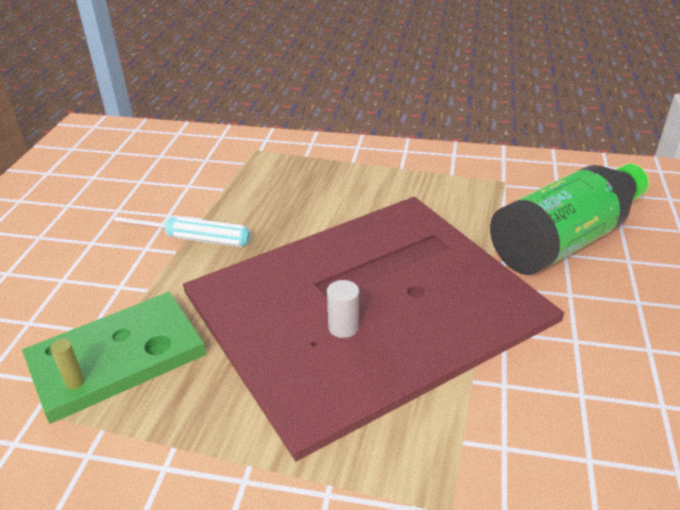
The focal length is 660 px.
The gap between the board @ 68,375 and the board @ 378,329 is 1.1 centimeters.
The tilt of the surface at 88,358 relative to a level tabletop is 0°.
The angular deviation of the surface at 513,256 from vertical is 0°.
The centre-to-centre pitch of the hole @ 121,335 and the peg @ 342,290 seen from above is 15.3 centimeters.
